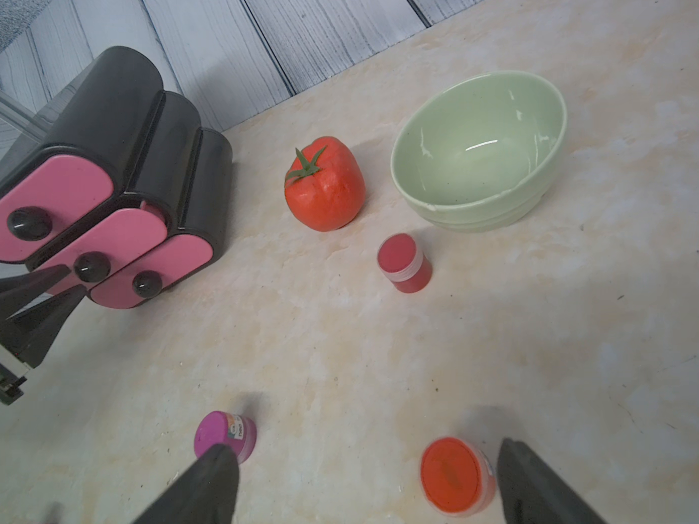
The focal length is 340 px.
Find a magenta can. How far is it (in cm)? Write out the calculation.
Location: (222, 428)
Edge pixels: (195, 432), (255, 440)
Span in pixels = sqrt((255 - 195)^2 + (440 - 432)^2) = 61 px
Actual span: about 4.4 cm
Depth = focal length * actual span / span in pixels = 340 * 4.4 / 61 = 24.5 cm
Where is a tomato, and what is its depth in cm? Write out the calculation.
Location: (323, 182)
Edge pixels: (286, 202), (359, 169)
Span in pixels = sqrt((359 - 286)^2 + (202 - 169)^2) = 80 px
Actual span: about 7.0 cm
Depth = focal length * actual span / span in pixels = 340 * 7.0 / 80 = 29.8 cm
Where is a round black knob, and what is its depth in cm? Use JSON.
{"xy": [28, 222], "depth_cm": 31.2}
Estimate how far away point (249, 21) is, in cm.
47.6
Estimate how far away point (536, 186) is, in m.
0.200
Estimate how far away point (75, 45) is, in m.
0.539
